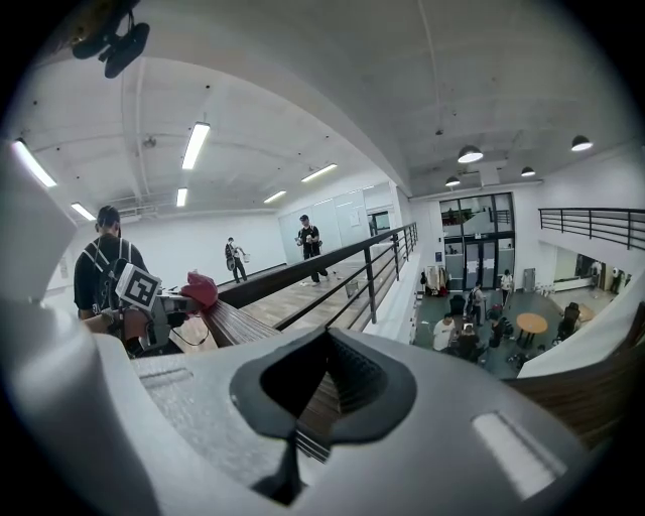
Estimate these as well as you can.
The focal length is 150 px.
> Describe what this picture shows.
A fisheye view past a grey and black gripper shows people wearing gear on an upper floor beside a dark railing, with more people around tables on the lower level to the right.
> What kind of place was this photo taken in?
It is a bright indoor space with white walls, an upper floor and a lower level.
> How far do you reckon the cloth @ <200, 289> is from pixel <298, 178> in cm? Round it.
~621 centimeters
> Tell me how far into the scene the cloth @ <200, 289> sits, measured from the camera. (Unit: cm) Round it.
~28 centimeters
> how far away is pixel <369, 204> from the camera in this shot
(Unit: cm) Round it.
~642 centimeters
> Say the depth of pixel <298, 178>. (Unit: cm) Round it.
~561 centimeters
